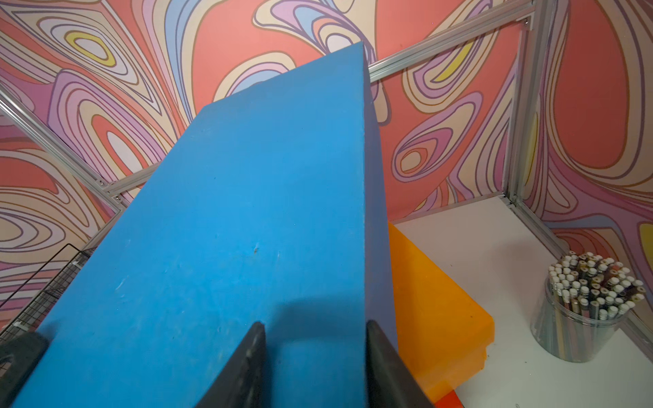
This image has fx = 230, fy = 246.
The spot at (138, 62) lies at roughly 56.2 cm from the camera.
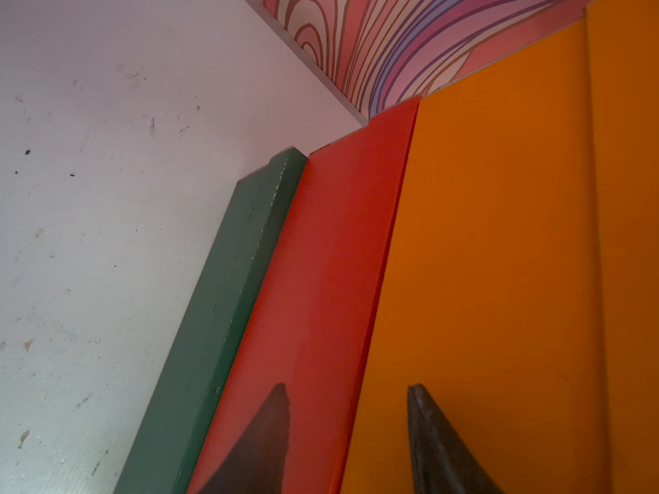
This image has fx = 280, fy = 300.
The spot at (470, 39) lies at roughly 36.5 cm from the camera.
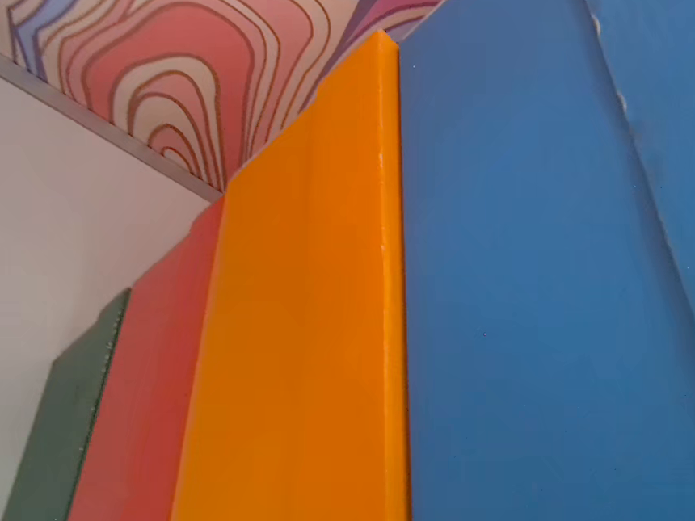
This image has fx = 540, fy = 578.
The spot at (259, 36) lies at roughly 54.3 cm from the camera.
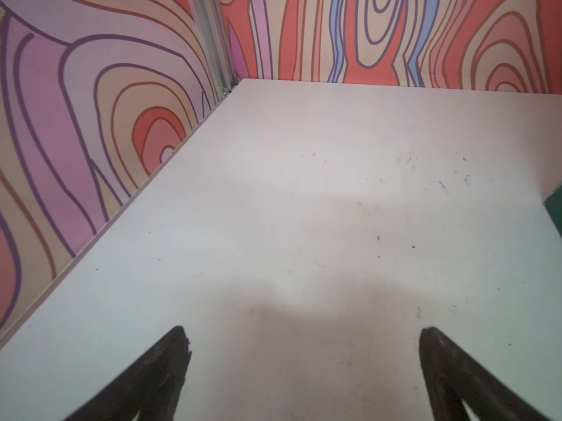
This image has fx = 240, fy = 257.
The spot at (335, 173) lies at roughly 24.8 cm from the camera.
